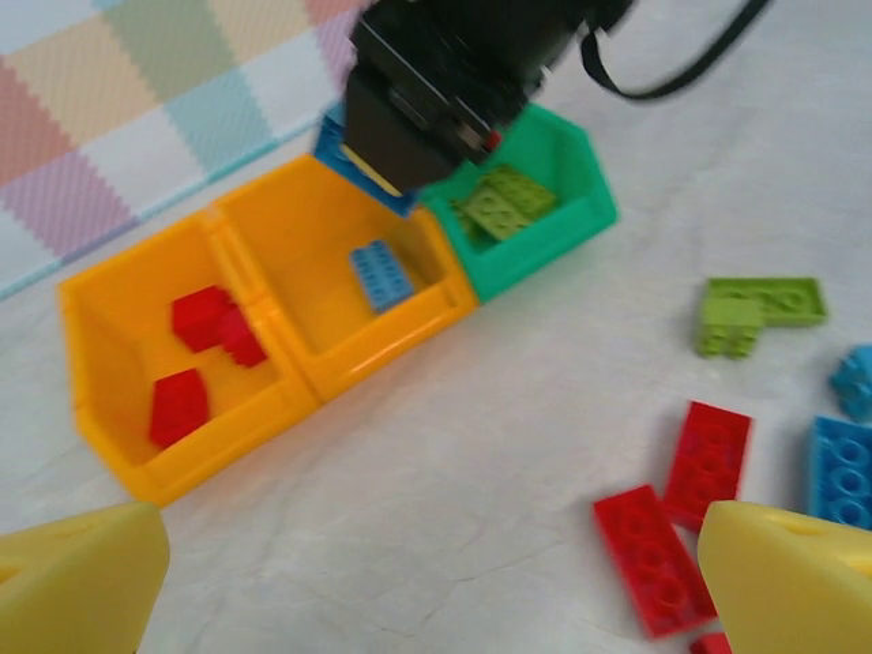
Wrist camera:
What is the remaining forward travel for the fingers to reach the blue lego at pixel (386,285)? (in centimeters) around 30 centimeters
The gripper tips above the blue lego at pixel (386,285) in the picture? no
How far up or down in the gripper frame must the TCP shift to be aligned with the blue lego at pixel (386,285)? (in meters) down: 0.07 meters
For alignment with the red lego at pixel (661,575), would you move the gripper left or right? right
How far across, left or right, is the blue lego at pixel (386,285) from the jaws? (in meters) left: 0.03 meters
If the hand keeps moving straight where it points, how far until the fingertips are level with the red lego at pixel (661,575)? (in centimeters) around 10 centimeters
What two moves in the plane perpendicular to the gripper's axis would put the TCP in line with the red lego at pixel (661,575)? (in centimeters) right: 11 centimeters / down: 14 centimeters
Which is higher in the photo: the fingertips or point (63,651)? the fingertips
